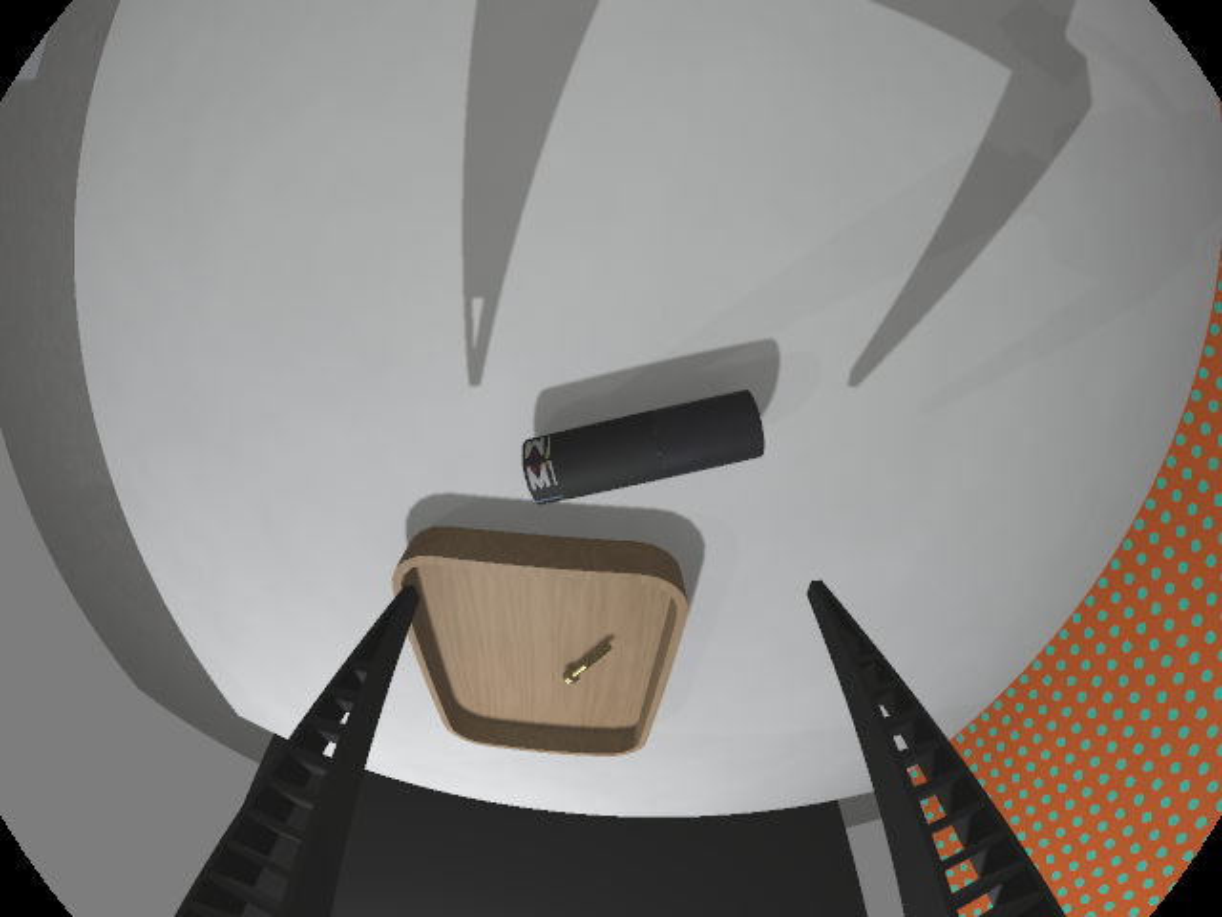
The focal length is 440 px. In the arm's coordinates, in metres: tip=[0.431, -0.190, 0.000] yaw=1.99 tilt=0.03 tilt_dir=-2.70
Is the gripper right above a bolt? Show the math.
Bolt: at (587, 661)
Spot straight below the gripper: (612, 497)
Offset right in the image: about -0.012 m
Offset up in the image: about -0.086 m
Image right, in the arm's axes = (cos(yaw), sin(yaw)) = (cos(1.99), sin(1.99)) = (-0.407, 0.913)
Image up, in the arm's axes = (-sin(yaw), cos(yaw)) = (-0.913, -0.407)
Move = offset right * image right + offset up * image up = -0.012 * (-0.407, 0.913) + (-0.086) * (-0.913, -0.407) = (0.083, 0.024) m
Goal = tip + move = (0.431, -0.190) + (0.083, 0.024) = (0.514, -0.166) m
Distance to move = sqrt(0.083^2 + 0.024^2) = 0.086 m
Lined up (within 0.02 m)? 0.086 >= 0.02, so no
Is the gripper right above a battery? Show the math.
Battery: at (644, 447)
Spot straight below the gripper: (612, 497)
Offset right in the image: about 0.009 m
Offset up in the image: about 0.029 m
Image right, in the arm's axes = (cos(yaw), sin(yaw)) = (cos(1.99), sin(1.99)) = (-0.407, 0.913)
Image up, in the arm's axes = (-sin(yaw), cos(yaw)) = (-0.913, -0.407)
Move = offset right * image right + offset up * image up = 0.009 * (-0.407, 0.913) + 0.029 * (-0.913, -0.407) = (-0.030, -0.004) m
Goal = tip + move = (0.431, -0.190) + (-0.030, -0.004) = (0.401, -0.194) m
Distance to move = sqrt((-0.030)^2 + (-0.004)^2) = 0.030 m
Lined up (within 0.02 m)? 0.030 >= 0.02, so no
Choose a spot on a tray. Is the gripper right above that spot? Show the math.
Tray: at (543, 633)
Spot straight below the gripper: (612, 497)
Offset right in the image: about -0.031 m
Offset up in the image: about -0.070 m
Image right, in the arm's axes = (cos(yaw), sin(yaw)) = (cos(1.99), sin(1.99)) = (-0.407, 0.913)
Image up, in the arm's axes = (-sin(yaw), cos(yaw)) = (-0.913, -0.407)
Move = offset right * image right + offset up * image up = -0.031 * (-0.407, 0.913) + (-0.070) * (-0.913, -0.407) = (0.077, 0.000) m
Goal = tip + move = (0.431, -0.190) + (0.077, 0.000) = (0.508, -0.190) m
Distance to move = sqrt(0.077^2 + 0.000^2) = 0.077 m
Lined up (within 0.02 m)? 0.077 >= 0.02, so no
